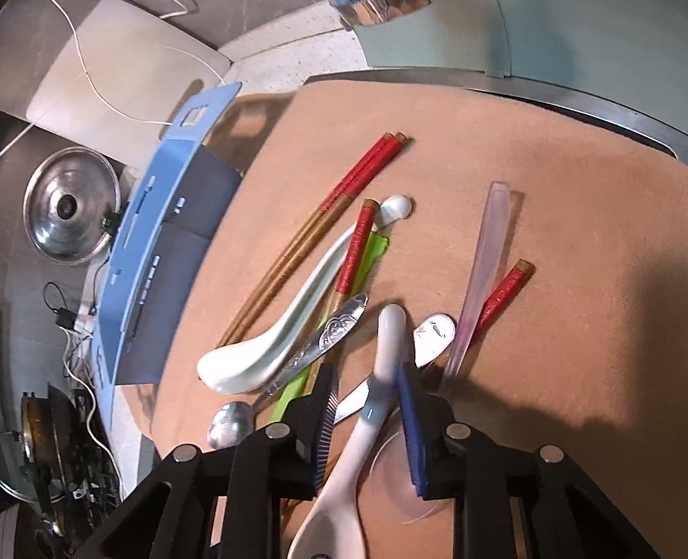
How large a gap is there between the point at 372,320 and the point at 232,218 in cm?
16.7

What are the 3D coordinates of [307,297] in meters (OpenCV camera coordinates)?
(-0.019, 0.009, 0.157)

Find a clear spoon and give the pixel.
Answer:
[482, 265]

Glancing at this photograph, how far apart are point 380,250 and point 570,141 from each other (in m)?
0.111

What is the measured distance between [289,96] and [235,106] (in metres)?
0.138

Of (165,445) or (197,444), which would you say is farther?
(165,445)

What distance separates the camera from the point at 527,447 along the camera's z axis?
0.092 meters

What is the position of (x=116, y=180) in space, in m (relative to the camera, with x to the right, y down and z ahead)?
(-0.591, -0.258, 0.612)

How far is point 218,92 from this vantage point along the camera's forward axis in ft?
0.797

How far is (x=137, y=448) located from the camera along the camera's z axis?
34.8 cm

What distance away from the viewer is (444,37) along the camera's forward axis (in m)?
0.167

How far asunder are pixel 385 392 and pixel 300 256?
0.311 ft

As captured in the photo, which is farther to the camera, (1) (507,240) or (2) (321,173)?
(2) (321,173)

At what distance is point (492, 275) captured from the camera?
4.66 inches

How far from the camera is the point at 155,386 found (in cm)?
30.8

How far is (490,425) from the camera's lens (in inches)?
4.09

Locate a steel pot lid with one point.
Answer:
(70,210)

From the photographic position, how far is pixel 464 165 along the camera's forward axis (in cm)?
13.7

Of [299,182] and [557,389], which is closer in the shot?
[557,389]
